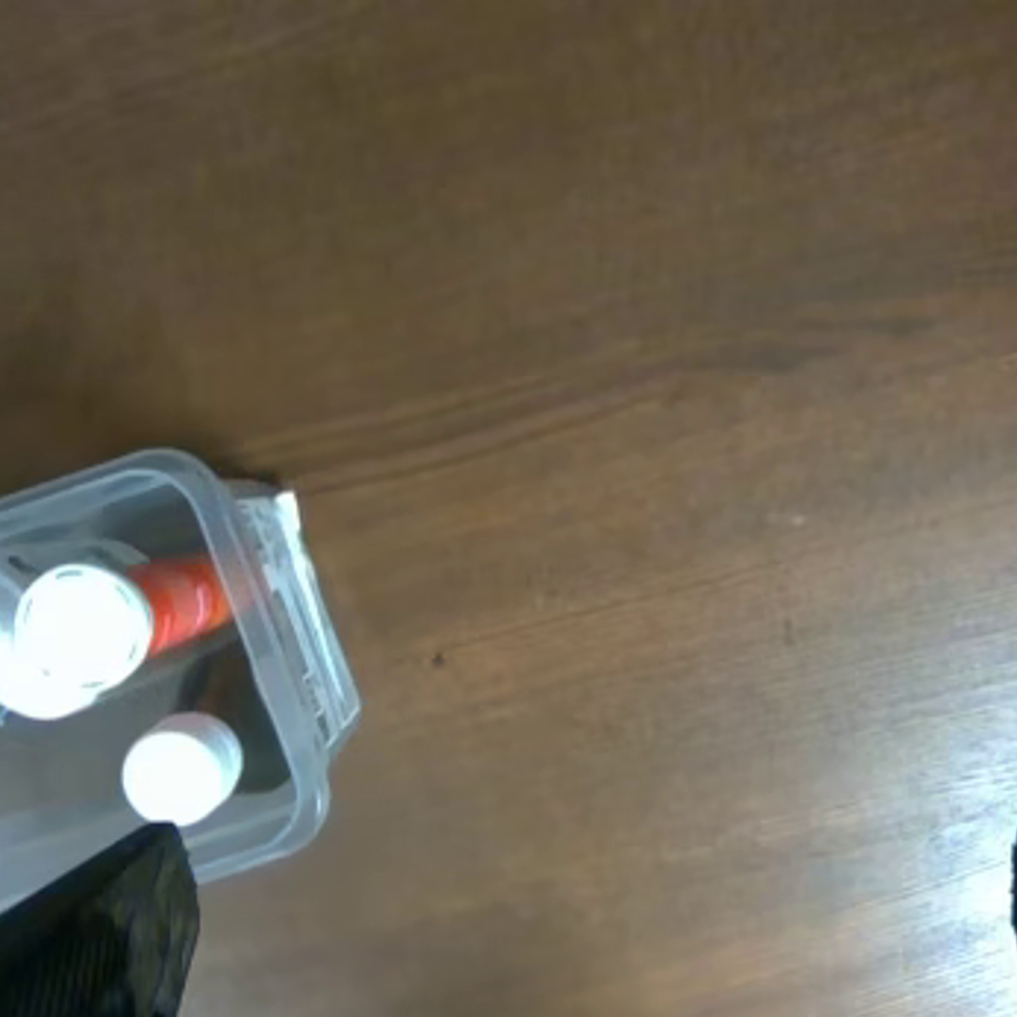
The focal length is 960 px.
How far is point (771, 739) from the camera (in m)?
0.387
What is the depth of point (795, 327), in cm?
37.5
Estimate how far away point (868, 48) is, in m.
0.367
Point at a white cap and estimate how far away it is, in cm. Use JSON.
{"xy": [183, 759], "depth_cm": 28.3}
